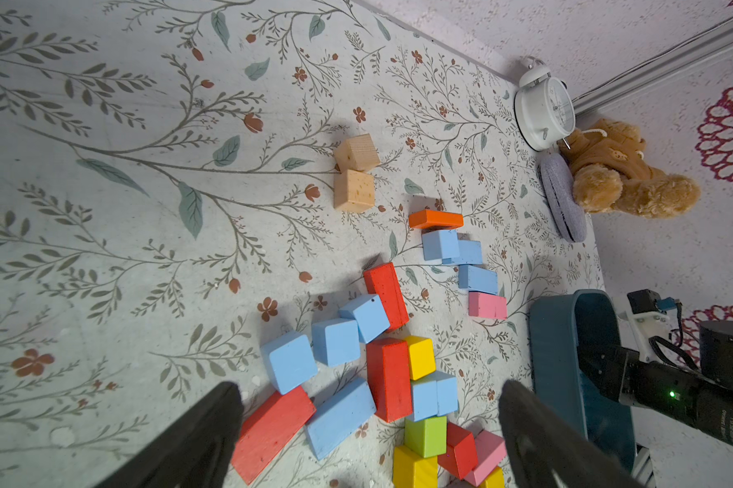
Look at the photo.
### How long is a straight line from the fingertips to the dark teal tub located at (x=552, y=357) in m? Number only.
0.397

